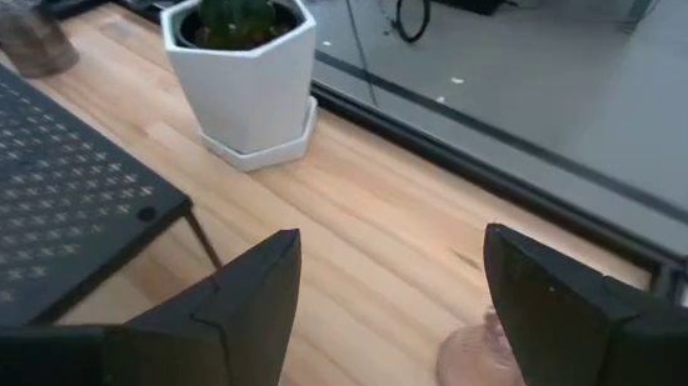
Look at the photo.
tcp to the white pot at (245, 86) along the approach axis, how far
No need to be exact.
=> about 26 centimetres
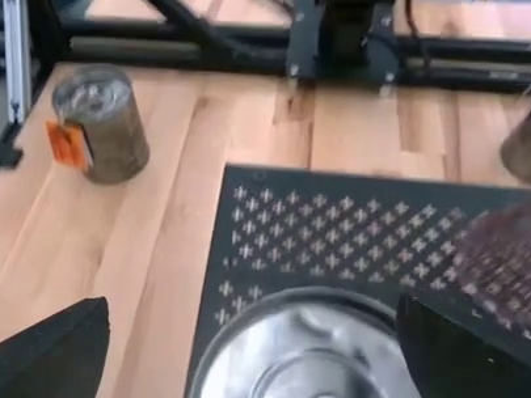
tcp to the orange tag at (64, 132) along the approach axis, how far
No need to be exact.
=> about 30 centimetres
